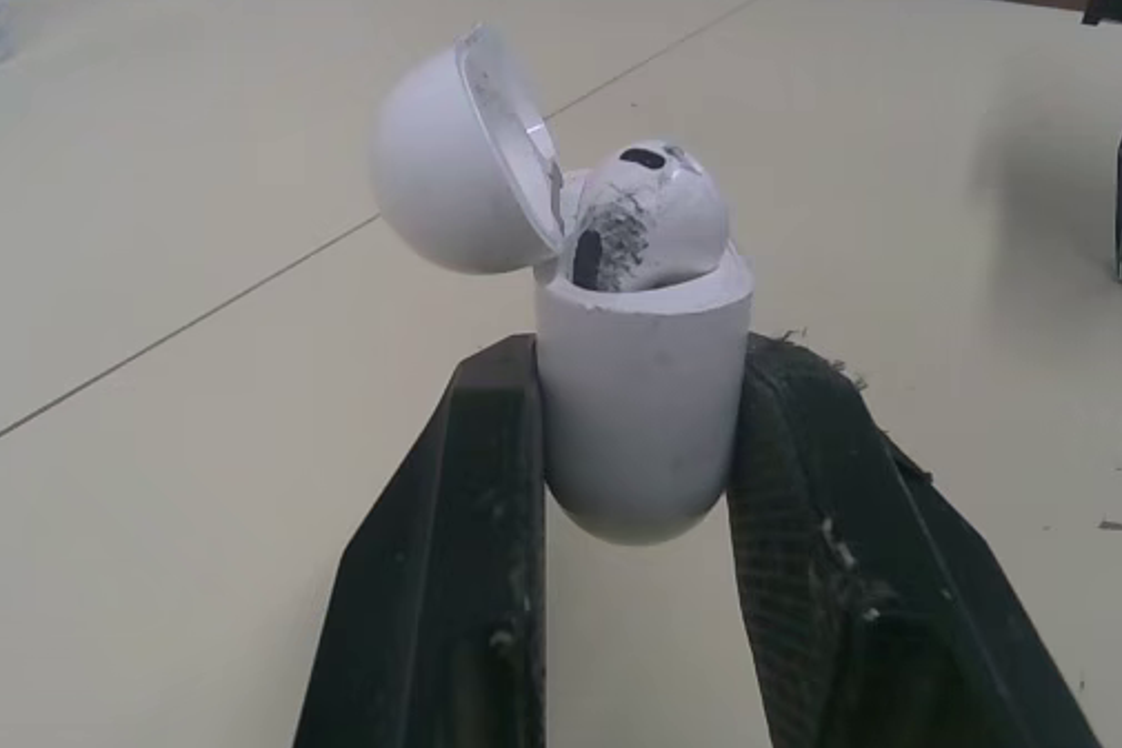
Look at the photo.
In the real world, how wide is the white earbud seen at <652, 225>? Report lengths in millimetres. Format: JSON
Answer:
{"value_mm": 13}
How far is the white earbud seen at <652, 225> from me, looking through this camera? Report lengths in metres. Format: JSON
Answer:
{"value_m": 0.074}
